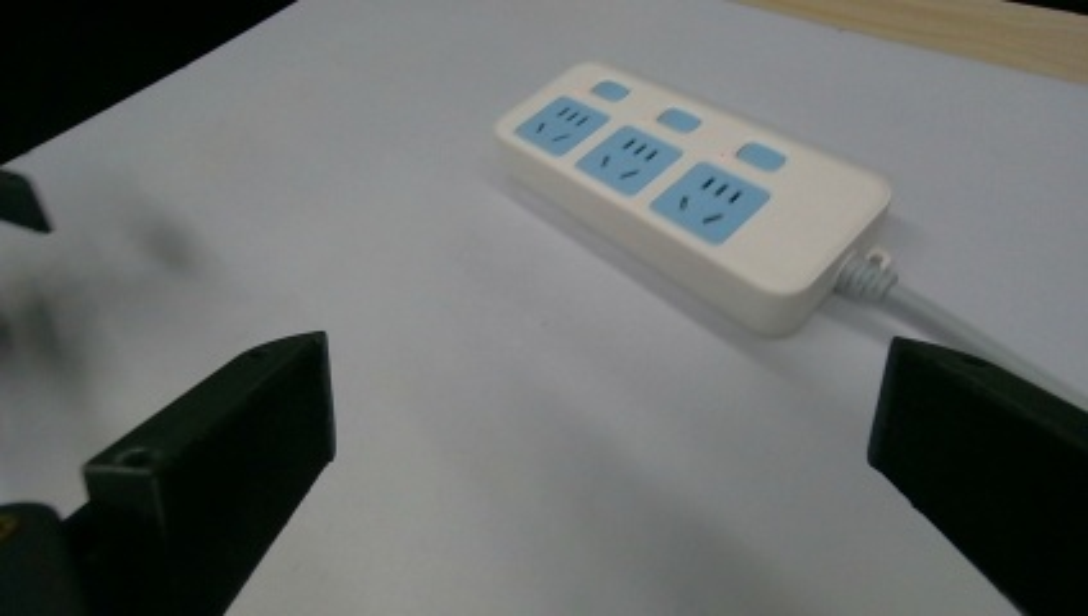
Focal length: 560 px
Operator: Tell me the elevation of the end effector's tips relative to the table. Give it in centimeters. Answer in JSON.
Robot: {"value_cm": 9.4}
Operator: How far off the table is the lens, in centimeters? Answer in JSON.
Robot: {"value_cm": 18.9}
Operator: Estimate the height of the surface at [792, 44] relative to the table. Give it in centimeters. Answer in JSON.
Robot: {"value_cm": 0.0}
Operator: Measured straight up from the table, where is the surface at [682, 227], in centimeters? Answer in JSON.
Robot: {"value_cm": 2.9}
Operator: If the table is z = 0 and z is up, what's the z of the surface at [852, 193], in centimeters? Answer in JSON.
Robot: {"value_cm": 2.9}
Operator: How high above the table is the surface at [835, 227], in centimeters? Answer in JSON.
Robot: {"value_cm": 2.9}
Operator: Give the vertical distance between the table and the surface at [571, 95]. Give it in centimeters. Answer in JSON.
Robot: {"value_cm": 2.9}
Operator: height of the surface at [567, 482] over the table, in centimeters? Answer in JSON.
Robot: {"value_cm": 0.0}
